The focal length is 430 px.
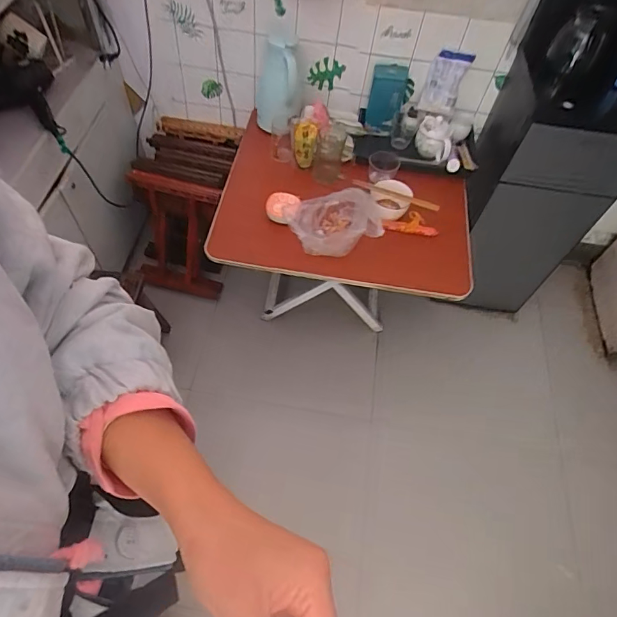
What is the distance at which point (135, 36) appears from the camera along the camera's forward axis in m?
1.324

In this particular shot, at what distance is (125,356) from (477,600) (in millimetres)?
1253

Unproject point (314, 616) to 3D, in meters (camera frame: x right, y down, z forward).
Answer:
(0.003, 0.147, 0.191)

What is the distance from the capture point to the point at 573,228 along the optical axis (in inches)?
52.30

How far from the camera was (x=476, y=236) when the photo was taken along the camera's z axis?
1380mm

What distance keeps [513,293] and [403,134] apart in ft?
2.120

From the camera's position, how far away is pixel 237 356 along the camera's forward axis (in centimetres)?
145.5

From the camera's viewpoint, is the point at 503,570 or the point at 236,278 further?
the point at 236,278

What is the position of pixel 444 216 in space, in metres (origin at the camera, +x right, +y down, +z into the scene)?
(0.348, -0.232, 1.177)

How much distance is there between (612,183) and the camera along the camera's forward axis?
1193mm

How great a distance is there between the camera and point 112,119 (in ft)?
4.807

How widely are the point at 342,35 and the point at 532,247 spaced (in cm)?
82.4

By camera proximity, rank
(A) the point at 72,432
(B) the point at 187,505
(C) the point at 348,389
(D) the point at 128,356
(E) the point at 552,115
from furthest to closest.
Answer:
(C) the point at 348,389
(E) the point at 552,115
(D) the point at 128,356
(A) the point at 72,432
(B) the point at 187,505

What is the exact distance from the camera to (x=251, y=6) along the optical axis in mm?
1247

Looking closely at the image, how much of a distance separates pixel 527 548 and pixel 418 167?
112.9cm

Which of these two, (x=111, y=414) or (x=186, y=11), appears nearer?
(x=111, y=414)

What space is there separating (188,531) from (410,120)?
1387 mm

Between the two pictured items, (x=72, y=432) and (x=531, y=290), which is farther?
(x=531, y=290)

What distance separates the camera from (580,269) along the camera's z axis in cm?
178.0

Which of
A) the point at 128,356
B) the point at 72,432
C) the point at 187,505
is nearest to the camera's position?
the point at 187,505

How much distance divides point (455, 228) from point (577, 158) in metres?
0.320

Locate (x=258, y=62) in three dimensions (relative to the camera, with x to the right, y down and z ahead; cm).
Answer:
(-14.9, -69.5, 130.5)

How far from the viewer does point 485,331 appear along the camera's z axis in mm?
1607
